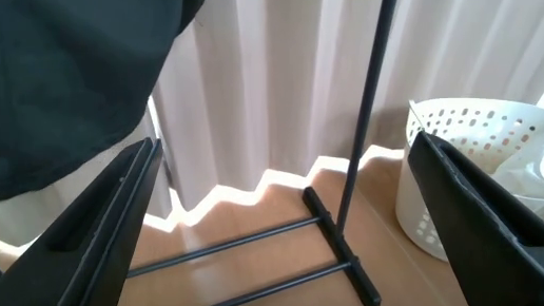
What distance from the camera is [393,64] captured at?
103.0cm

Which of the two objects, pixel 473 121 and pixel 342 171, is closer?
pixel 473 121

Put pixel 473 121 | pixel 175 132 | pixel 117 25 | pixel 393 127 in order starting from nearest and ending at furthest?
pixel 117 25 → pixel 175 132 → pixel 473 121 → pixel 393 127

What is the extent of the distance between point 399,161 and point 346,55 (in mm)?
491

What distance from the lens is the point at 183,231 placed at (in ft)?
3.383

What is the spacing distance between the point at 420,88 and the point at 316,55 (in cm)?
43.4

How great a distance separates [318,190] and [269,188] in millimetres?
165

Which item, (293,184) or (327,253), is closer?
(327,253)

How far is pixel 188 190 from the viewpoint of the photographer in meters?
0.996

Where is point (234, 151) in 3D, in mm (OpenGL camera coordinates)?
(-109, 6, -996)

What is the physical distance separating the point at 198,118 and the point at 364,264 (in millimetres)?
596

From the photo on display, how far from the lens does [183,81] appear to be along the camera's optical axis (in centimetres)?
79.2

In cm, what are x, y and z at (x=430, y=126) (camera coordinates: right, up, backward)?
(45.5, 7.8, -101.8)

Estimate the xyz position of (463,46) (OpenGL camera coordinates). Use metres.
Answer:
(0.575, 0.320, -1.069)

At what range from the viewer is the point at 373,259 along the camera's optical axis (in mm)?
965

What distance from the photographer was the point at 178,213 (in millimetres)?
1045

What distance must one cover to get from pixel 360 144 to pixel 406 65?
457 millimetres

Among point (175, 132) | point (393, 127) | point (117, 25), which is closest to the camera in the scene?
point (117, 25)

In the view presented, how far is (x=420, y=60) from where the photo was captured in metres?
1.045

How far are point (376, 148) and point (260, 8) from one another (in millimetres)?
717

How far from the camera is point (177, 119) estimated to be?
828 mm

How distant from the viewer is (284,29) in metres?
0.848

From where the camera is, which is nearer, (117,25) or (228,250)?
(117,25)
